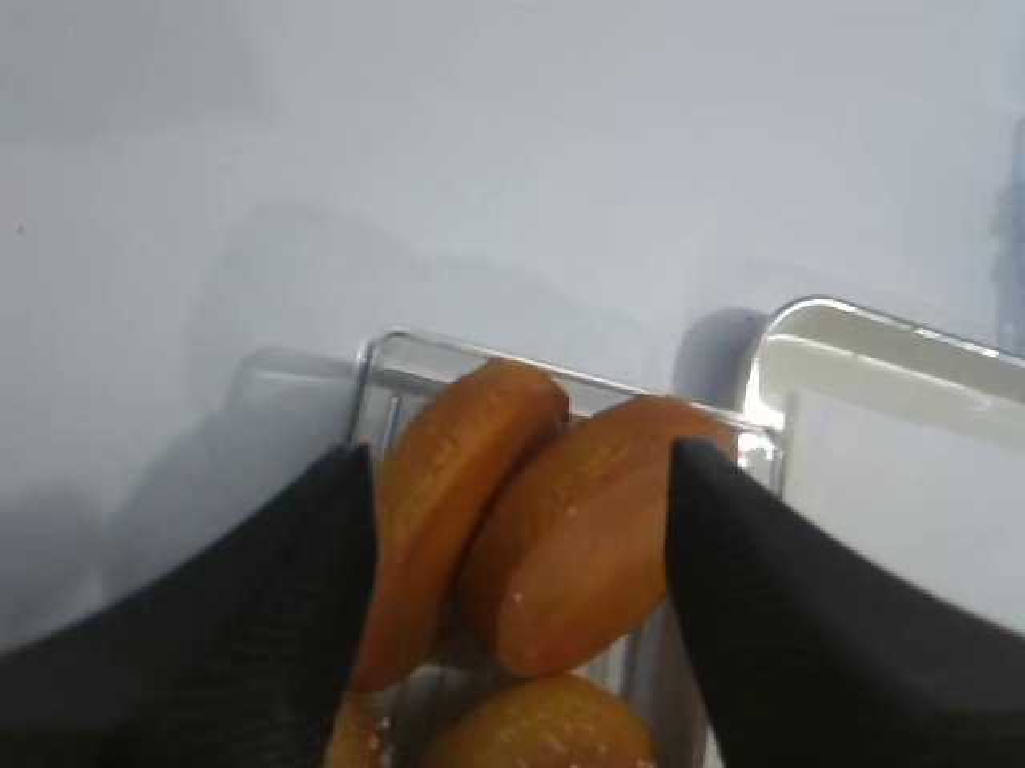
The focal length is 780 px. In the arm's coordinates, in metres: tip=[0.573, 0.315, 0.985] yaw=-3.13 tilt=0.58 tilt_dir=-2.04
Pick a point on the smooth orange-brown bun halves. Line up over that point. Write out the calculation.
Smooth orange-brown bun halves: at (527, 536)
Where the gripper would land: (440, 504)
Gap right in the image ≈ 0.026 m
Gap up in the image ≈ -0.009 m
Image right, in the arm's axes = (cos(yaw), sin(yaw)) = (cos(-3.13), sin(-3.13)) = (-1.000, -0.012)
Image up, in the arm's axes = (-sin(yaw), cos(yaw)) = (0.012, -1.000)
Move = gap right × image right + gap up × image up = 0.026 × (-1.000, -0.012) + (-0.009) × (0.012, -1.000) = (-0.026, 0.009) m
Goal = tip + move = (0.573, 0.315) + (-0.026, 0.009) = (0.547, 0.324) m
Length of the move = √((-0.026)² + 0.009²) = 0.028 m
Lined up to begin with (within 0.02 m)? 0.028 ≥ 0.02, so no
